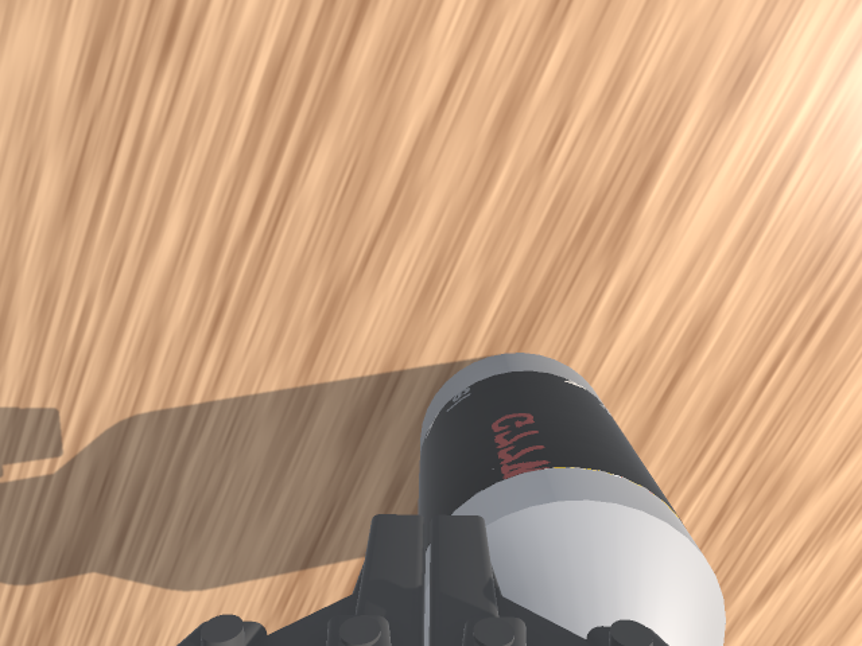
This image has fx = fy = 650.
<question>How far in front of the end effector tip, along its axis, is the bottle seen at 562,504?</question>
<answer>0.008 meters</answer>
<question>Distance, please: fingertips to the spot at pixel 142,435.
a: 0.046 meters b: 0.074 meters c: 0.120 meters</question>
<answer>c</answer>
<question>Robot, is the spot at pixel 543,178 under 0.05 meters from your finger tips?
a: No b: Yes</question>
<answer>a</answer>
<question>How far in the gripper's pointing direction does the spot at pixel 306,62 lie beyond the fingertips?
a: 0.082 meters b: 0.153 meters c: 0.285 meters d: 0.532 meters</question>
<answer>a</answer>
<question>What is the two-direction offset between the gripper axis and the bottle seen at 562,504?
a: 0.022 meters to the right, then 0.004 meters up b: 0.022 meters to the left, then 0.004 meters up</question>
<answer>a</answer>
